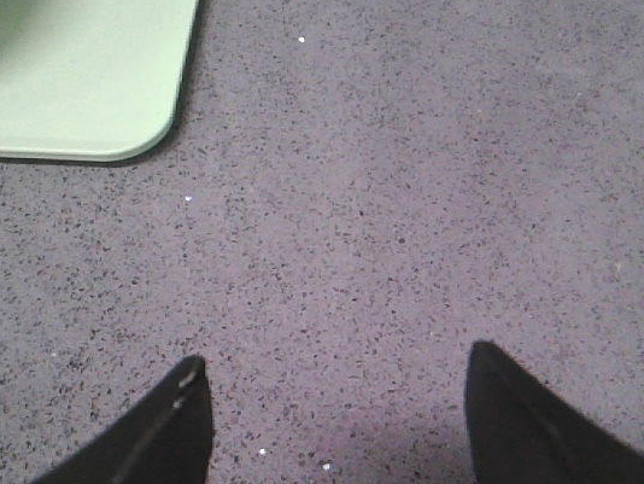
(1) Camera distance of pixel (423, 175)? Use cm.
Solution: 33.4
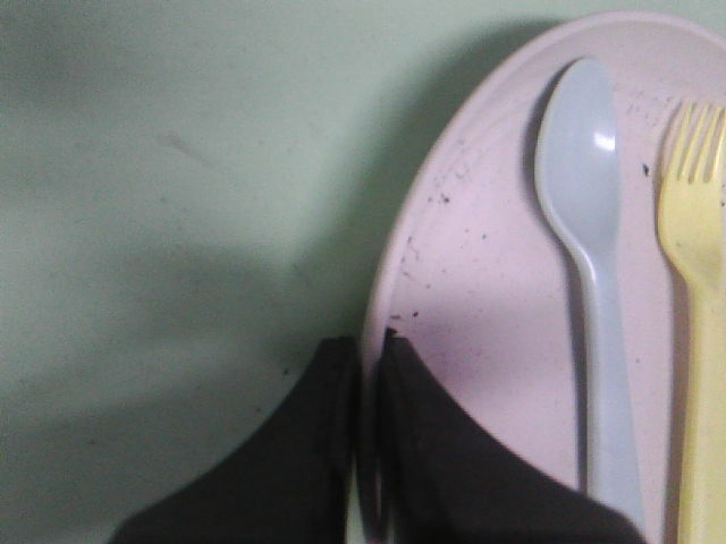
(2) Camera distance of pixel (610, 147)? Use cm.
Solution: 16.5
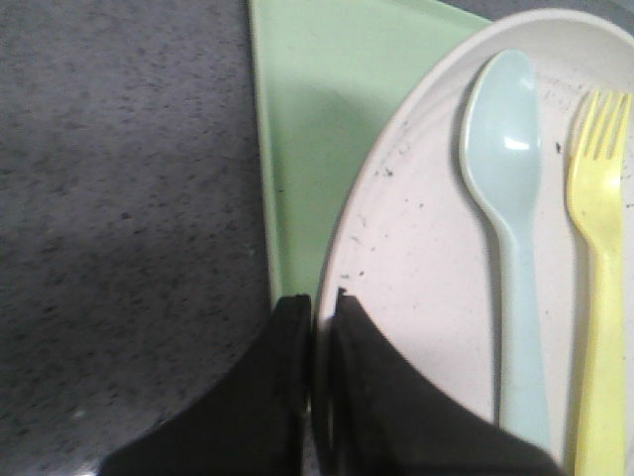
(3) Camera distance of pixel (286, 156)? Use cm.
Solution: 27.3
